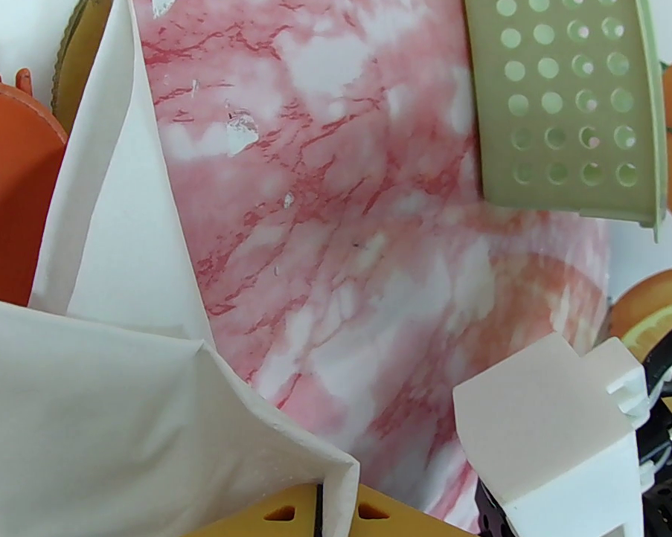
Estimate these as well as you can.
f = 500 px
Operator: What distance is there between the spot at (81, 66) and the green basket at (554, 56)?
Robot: 7.0 inches
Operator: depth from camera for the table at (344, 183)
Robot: 5.8 inches
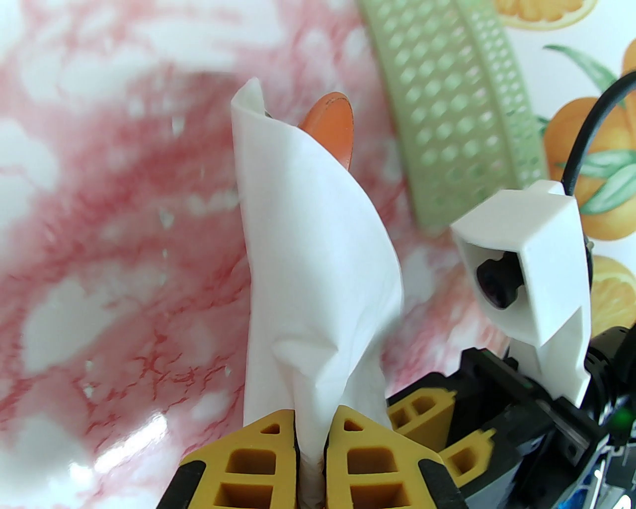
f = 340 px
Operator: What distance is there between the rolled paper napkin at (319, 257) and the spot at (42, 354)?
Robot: 3.8 inches
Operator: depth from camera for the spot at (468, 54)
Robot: 6.1 inches
